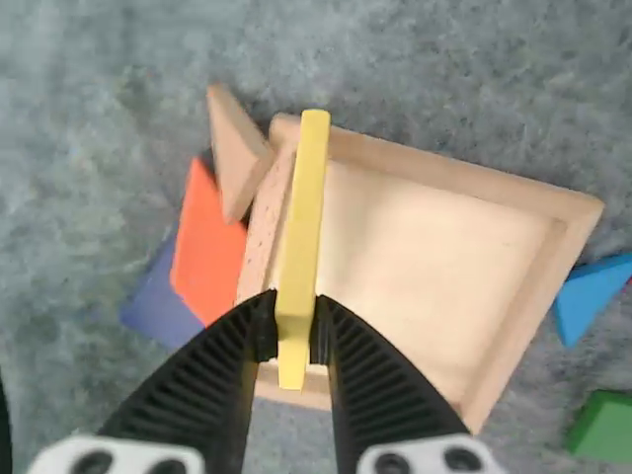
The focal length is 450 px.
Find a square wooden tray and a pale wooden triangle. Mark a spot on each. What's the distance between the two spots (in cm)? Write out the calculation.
Square wooden tray: at (434, 173), depth ≈ 16.5 cm
Pale wooden triangle: at (236, 148), depth ≈ 16.1 cm
Offset in the image plane ≈ 7.3 cm
Depth offset = 16.5 − 16.1 = 0.4 cm
Straight-line distance = √(offset in the image plane² + depth offset²) = √(7.3² + 0.4²) = 7.3 cm
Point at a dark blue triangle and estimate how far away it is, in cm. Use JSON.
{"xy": [158, 302], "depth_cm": 18.9}
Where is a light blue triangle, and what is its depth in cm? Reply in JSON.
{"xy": [591, 296], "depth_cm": 18.1}
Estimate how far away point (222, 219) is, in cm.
17.8
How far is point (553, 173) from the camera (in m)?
0.169
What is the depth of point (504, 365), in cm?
19.5
